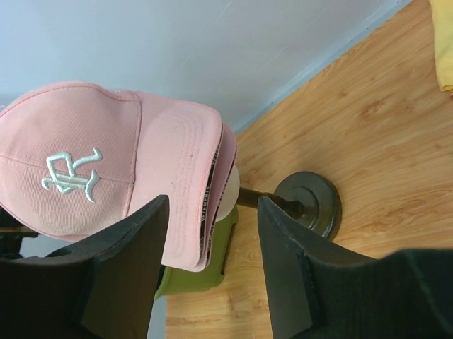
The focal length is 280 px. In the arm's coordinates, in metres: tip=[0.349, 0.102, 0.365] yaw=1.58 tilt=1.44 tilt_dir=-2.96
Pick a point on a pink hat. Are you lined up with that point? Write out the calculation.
Pink hat: at (90, 152)
Spot straight below the gripper: (444, 263)
Gap right in the image ≈ -0.100 m
Gap up in the image ≈ 0.061 m
Image right, in the arm's axes = (cos(yaw), sin(yaw)) = (cos(1.58), sin(1.58)) = (-0.009, 1.000)
Image up, in the arm's axes = (-sin(yaw), cos(yaw)) = (-1.000, -0.009)
Move = gap right × image right + gap up × image up = -0.100 × (-0.009, 1.000) + 0.061 × (-1.000, -0.009) = (-0.060, -0.101) m
Target = tip + move = (0.349, 0.102) + (-0.060, -0.101) = (0.289, 0.001) m
Length of the move = √((-0.060)² + (-0.101)²) = 0.117 m
Lined up (within 0.02 m)? 0.117 ≥ 0.02, so no
